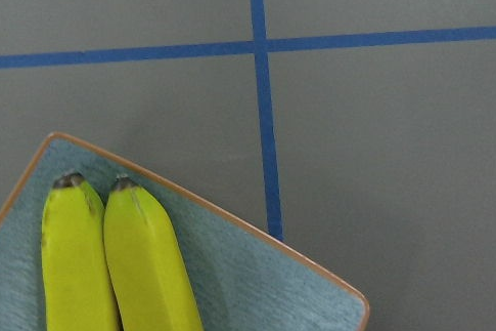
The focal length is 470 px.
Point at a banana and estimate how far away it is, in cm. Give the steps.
Position in the image: (154, 297)
Endpoints: (111, 275), (181, 257)
Span in pixels = √((181 − 111)² + (275 − 257)²) = 72 px
True span ≈ 3.9 cm
Depth = focal length × true span ÷ span in pixels = 470 × 3.9 ÷ 72 = 25.5 cm
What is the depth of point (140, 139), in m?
0.345
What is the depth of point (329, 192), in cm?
33.5
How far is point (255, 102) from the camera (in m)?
0.350
